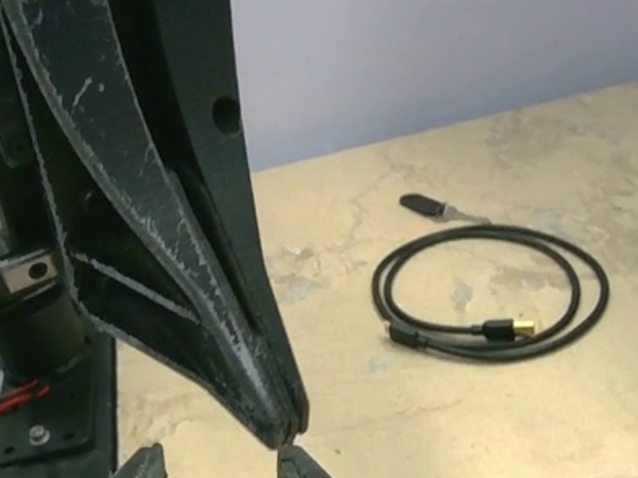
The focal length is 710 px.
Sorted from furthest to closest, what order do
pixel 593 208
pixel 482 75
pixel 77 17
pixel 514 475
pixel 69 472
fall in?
1. pixel 482 75
2. pixel 593 208
3. pixel 69 472
4. pixel 514 475
5. pixel 77 17

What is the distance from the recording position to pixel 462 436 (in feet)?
1.370

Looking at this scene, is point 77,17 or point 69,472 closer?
point 77,17

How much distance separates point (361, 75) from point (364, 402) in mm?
414

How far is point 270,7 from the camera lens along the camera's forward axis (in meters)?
0.709

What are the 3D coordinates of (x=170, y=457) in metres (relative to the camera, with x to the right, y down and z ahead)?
(-0.093, 0.137, 0.428)

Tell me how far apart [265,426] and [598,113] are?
2.239ft

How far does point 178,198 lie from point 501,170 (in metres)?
0.559

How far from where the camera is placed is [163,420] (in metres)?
0.457

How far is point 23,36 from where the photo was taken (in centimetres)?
14.8

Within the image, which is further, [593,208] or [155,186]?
[593,208]

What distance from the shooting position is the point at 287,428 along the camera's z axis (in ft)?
0.564

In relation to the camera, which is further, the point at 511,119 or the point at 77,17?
the point at 511,119

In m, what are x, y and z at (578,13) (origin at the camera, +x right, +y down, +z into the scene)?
(0.264, -0.231, 0.796)

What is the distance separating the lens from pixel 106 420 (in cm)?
45.7

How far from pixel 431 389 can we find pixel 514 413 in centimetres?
5.2

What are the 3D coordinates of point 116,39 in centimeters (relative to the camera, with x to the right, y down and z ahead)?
(-4.6, -4.5, 16.0)

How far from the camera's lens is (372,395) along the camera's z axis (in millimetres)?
455

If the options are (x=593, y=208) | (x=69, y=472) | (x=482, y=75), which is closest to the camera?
(x=69, y=472)

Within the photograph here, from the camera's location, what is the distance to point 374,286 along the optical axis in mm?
550

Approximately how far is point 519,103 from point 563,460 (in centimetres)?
51.4

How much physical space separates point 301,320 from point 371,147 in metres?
0.293

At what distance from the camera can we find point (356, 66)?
2.485 ft
